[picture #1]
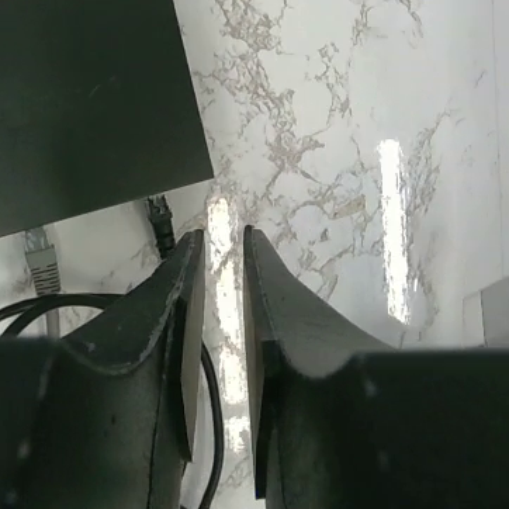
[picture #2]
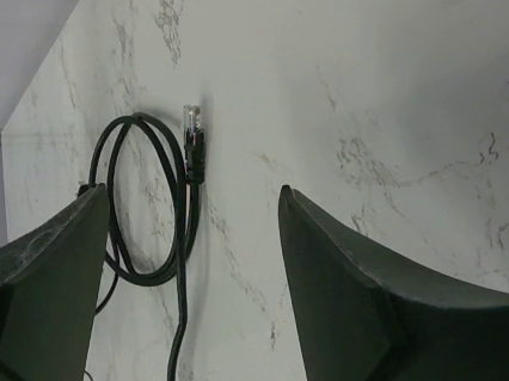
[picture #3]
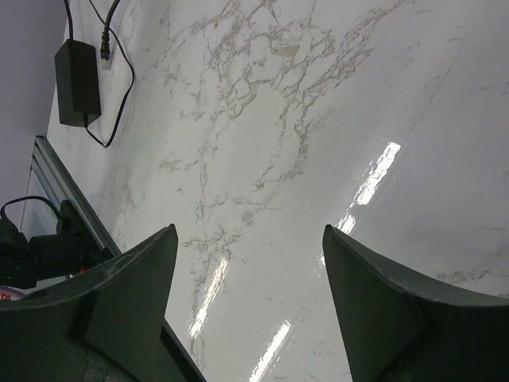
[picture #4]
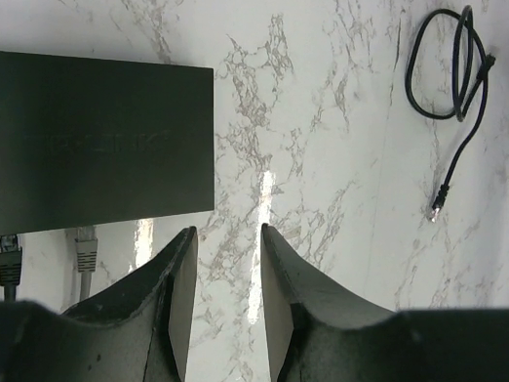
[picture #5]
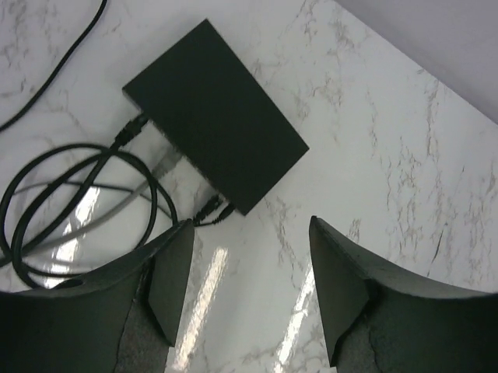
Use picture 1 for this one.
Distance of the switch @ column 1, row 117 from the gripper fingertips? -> 134 mm
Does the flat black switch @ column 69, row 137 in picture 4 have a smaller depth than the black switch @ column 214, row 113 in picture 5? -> yes
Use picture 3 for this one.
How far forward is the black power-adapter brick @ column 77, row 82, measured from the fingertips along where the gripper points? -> 309 mm
